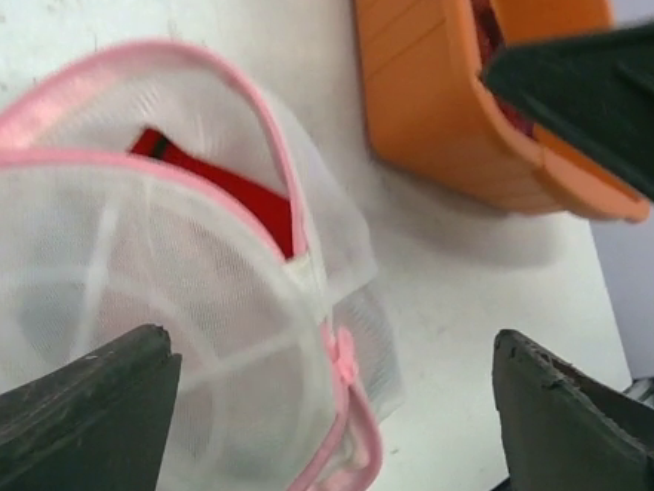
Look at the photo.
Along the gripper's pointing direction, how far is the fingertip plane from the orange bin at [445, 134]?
about 222 mm
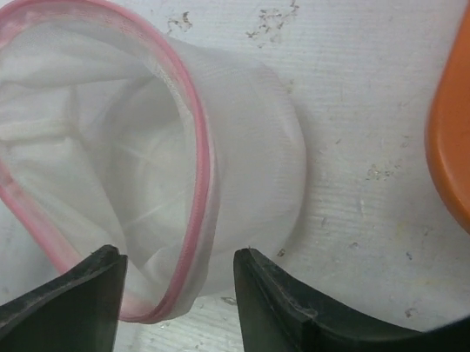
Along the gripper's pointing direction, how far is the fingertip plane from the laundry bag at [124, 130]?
about 117 mm
